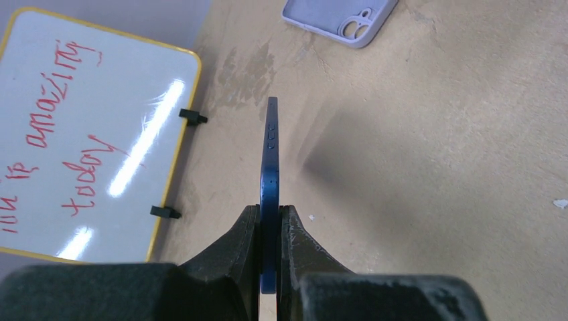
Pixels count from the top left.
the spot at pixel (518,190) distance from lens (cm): 15.9
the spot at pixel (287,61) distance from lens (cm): 33.9
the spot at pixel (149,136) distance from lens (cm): 42.9
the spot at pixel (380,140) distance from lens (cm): 22.7
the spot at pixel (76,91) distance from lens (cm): 41.9
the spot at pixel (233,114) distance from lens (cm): 39.2
